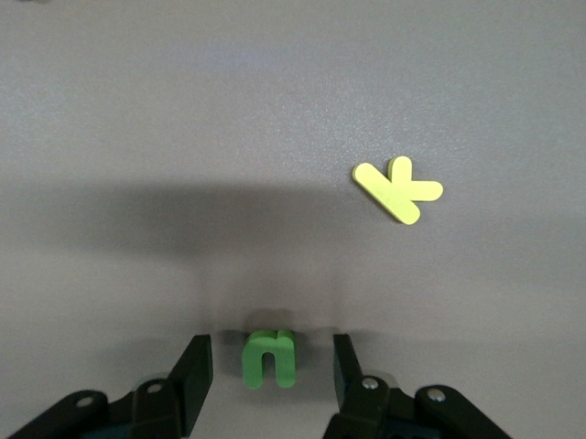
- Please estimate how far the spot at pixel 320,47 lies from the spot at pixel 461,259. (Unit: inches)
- About 4.3 in.
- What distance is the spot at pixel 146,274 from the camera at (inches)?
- About 6.1 in.
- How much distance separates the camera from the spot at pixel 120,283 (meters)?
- About 0.156 m.
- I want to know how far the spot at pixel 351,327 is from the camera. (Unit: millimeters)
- About 159 mm.
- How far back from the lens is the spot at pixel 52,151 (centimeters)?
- About 14.8 cm.
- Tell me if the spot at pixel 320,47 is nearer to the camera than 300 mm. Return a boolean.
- True
